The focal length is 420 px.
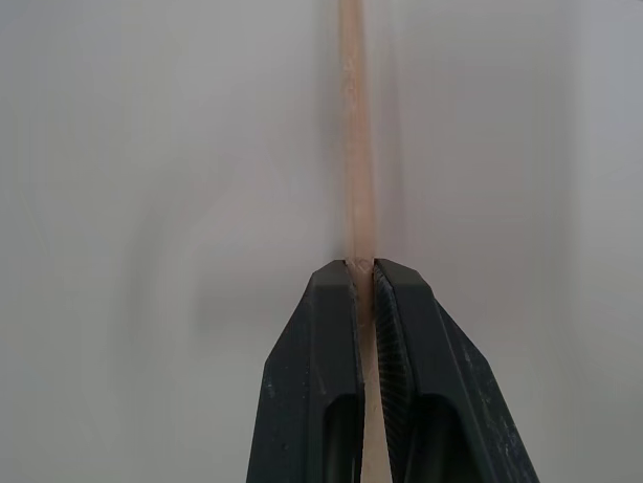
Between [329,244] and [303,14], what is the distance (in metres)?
0.062

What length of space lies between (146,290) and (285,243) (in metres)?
0.039

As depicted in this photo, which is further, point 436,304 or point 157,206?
point 157,206

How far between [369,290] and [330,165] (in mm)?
35

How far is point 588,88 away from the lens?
11.2 centimetres

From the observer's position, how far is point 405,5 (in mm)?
111

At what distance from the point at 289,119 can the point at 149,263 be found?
0.173 ft

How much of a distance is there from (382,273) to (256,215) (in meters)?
0.039

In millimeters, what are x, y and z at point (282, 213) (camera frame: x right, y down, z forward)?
(-10, -7, 106)

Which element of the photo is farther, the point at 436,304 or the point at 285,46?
the point at 285,46

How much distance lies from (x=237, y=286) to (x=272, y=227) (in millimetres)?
18

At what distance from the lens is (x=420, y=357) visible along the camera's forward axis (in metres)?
0.064

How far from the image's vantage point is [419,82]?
108mm

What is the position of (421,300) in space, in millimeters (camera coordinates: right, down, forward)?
(18, 11, 75)

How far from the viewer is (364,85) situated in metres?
0.108

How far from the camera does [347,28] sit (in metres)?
0.109

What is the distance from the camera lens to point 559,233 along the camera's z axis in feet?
0.355

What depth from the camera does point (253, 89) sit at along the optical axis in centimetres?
10.9

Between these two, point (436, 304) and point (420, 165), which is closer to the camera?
point (436, 304)

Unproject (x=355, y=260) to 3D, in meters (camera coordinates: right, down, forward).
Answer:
(0.008, 0.005, 0.100)

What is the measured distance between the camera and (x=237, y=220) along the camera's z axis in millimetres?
107
